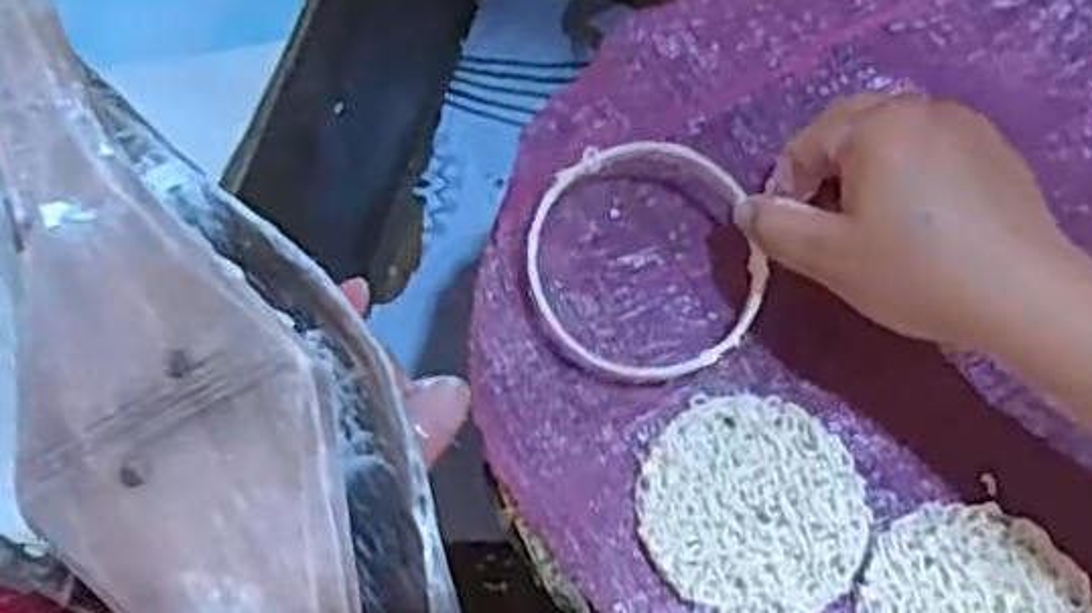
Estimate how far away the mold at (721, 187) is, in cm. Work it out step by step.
Endpoints: (525, 266), (769, 266)
Actual size ≈ 9.1 cm
Size in pixels = 769 - 525 = 244 px
Focal length ≈ 1160 px
Depth = focal length · actual size / size in pixels = 1160 · 9.1 / 244 = 43.3 cm
